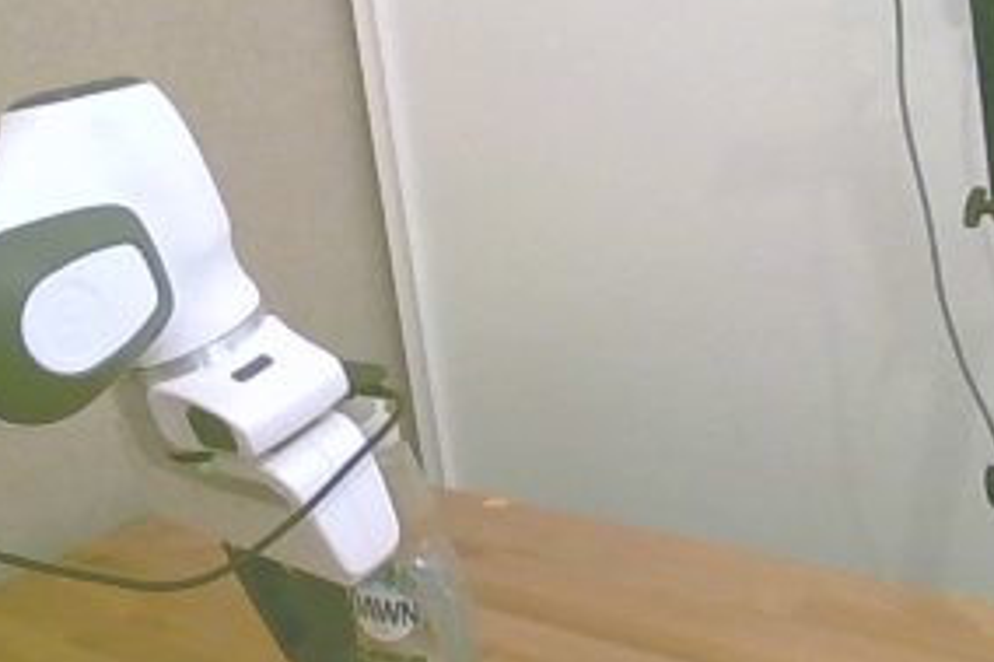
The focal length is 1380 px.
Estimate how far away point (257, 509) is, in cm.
69.2
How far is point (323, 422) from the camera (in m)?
0.657
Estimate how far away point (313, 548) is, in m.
0.665
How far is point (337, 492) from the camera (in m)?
0.646
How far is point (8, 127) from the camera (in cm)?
62.1
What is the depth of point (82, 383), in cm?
58.6
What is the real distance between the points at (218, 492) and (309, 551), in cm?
7.4
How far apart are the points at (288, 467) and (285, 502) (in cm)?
3.8
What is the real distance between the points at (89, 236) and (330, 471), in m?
0.154
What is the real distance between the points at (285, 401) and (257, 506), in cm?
7.9
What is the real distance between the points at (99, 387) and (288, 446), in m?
0.093
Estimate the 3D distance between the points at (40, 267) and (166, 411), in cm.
11.6
